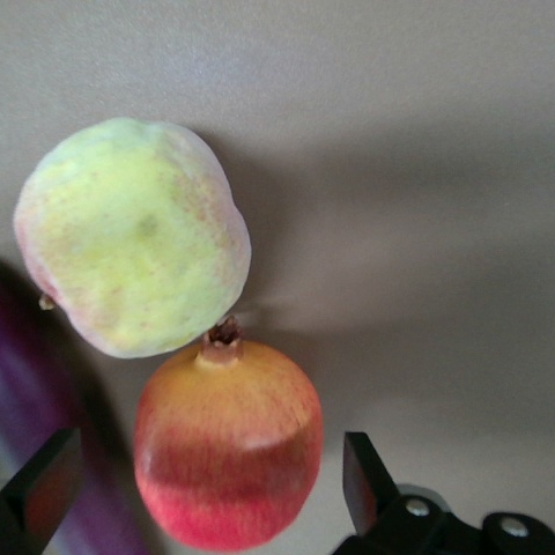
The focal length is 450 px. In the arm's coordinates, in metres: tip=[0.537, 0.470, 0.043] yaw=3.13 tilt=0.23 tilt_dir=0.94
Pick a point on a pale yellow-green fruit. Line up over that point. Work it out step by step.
Pale yellow-green fruit: at (131, 230)
Spot straight below the gripper: (216, 442)
Error right in the image ≈ -0.019 m
Error up in the image ≈ 0.081 m
Image right, in the arm's axes = (cos(yaw), sin(yaw)) = (cos(3.13), sin(3.13)) = (-1.000, 0.012)
Image up, in the arm's axes = (-sin(yaw), cos(yaw)) = (-0.012, -1.000)
Move = error right × image right + error up × image up = -0.019 × (-1.000, 0.012) + 0.081 × (-0.012, -1.000) = (0.018, -0.081) m
Goal = tip + move = (0.537, 0.470) + (0.018, -0.081) = (0.555, 0.389) m
Length of the move = √(0.018² + (-0.081)²) = 0.083 m
Lined up already (within 0.02 m)? 0.083 ≥ 0.02, so no
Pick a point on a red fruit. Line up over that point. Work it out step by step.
Red fruit: at (228, 427)
Spot straight below the gripper: (216, 442)
Error right in the image ≈ 0.006 m
Error up in the image ≈ 0.013 m
Image right, in the arm's axes = (cos(yaw), sin(yaw)) = (cos(3.13), sin(3.13)) = (-1.000, 0.012)
Image up, in the arm's axes = (-sin(yaw), cos(yaw)) = (-0.012, -1.000)
Move = error right × image right + error up × image up = 0.006 × (-1.000, 0.012) + 0.013 × (-0.012, -1.000) = (-0.006, -0.013) m
Goal = tip + move = (0.537, 0.470) + (-0.006, -0.013) = (0.531, 0.457) m
Length of the move = √((-0.006)² + (-0.013)²) = 0.014 m
Lined up already (within 0.02 m)? 0.014 < 0.02, so yes
